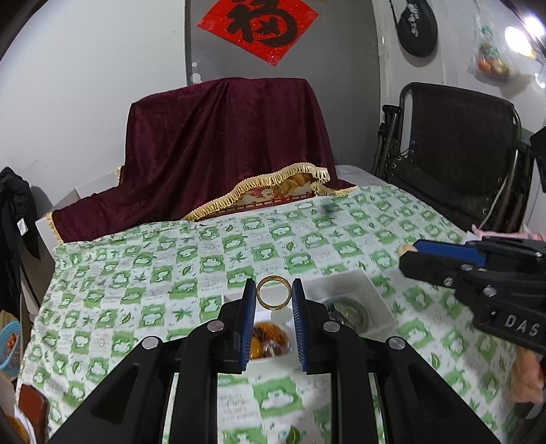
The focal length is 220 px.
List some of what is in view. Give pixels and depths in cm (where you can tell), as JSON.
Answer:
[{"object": "green bangle", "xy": [350, 312]}, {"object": "black folding chair", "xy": [456, 150]}, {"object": "orange bead bracelet", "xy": [270, 338]}, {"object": "dark red velvet cloth", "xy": [220, 146], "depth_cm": 42.4}, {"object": "clear amber bangle", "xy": [273, 298]}, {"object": "white jewelry box", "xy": [371, 294], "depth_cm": 24.0}]

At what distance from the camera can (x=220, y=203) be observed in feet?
1.548

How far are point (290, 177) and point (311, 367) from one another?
0.483 metres

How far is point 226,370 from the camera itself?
6.2 cm

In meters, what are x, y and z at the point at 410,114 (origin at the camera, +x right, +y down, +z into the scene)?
(0.547, -0.434, 0.653)

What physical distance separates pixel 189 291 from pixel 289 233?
0.216 metres

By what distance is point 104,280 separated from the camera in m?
0.313

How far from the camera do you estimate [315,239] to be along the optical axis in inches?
15.58

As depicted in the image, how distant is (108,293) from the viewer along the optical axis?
0.286 meters

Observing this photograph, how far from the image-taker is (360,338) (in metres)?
0.070

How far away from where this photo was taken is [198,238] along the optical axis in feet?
1.383

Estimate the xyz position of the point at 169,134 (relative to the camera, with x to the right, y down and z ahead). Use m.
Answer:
(-0.207, -0.178, 0.374)

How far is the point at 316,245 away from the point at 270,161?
20.8 cm

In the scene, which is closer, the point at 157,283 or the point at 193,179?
the point at 157,283

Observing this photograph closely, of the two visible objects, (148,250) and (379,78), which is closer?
(148,250)

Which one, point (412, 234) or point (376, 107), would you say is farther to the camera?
point (376, 107)

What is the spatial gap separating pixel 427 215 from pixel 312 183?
1.023 ft

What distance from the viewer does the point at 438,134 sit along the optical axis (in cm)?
55.8
